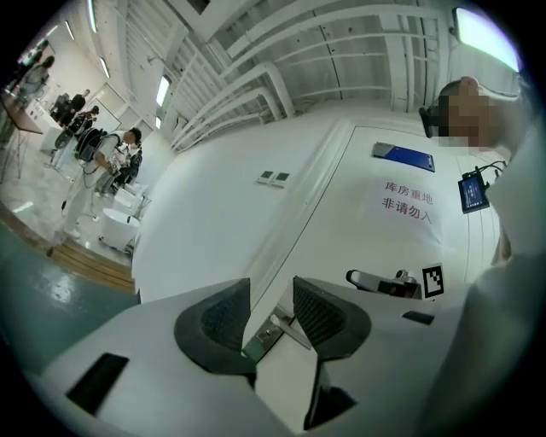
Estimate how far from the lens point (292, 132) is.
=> approximately 32.9 in
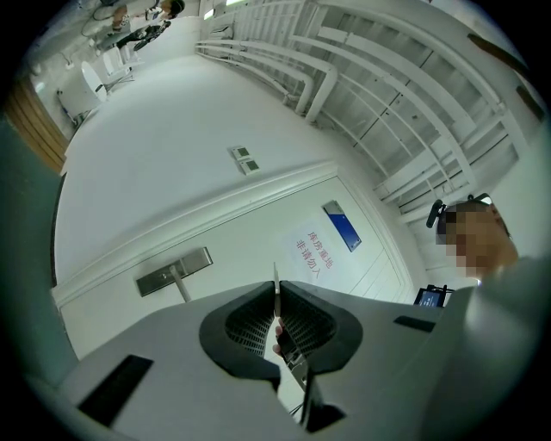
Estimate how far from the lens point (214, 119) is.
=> approximately 29.6 in
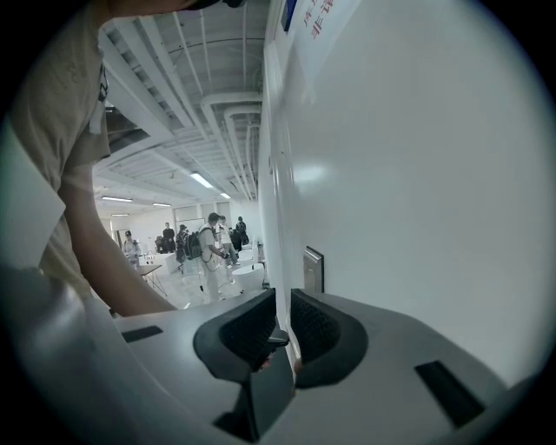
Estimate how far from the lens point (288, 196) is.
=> approximately 13.4 in
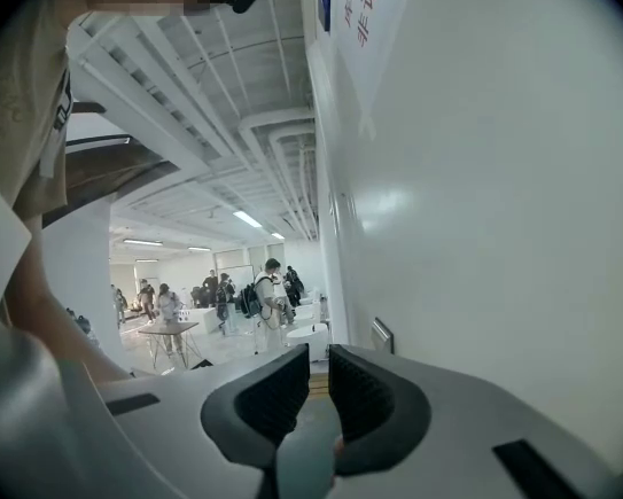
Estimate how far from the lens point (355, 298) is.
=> approximately 14.3 in
